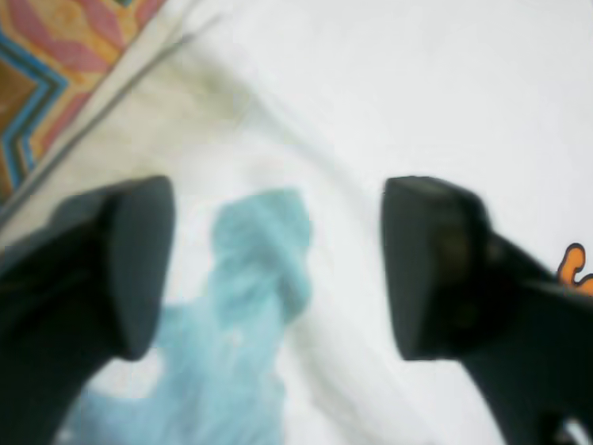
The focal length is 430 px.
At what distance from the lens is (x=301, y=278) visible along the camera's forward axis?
0.532 feet

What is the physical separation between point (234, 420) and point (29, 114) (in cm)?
11.5

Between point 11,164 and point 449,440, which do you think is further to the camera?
point 449,440

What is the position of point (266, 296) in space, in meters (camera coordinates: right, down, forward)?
(-0.011, 0.027, 0.155)

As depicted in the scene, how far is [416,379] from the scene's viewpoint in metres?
0.194

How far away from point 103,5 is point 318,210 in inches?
3.80

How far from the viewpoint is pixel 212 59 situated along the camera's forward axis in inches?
5.69

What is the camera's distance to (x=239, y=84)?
0.490 ft

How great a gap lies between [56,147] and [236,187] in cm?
5.5

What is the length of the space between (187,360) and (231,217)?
49 mm

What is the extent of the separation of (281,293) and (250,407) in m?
0.041

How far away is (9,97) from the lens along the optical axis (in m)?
0.115

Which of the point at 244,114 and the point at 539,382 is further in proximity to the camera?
the point at 244,114

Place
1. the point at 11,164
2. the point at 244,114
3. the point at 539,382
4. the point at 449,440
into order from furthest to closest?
the point at 449,440
the point at 244,114
the point at 11,164
the point at 539,382

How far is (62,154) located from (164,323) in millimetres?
58

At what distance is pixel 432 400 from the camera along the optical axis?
0.200 metres

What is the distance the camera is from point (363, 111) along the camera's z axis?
0.587ft

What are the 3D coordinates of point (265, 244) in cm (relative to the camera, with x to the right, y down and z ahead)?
(-1.1, 0.8, 15.4)

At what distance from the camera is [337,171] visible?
0.564 feet

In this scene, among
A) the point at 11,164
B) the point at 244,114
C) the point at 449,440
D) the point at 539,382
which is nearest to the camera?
the point at 539,382

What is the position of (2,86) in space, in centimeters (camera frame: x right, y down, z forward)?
(-7.8, -3.6, 11.4)

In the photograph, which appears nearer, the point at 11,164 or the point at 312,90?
the point at 11,164

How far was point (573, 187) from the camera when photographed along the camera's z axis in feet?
0.879
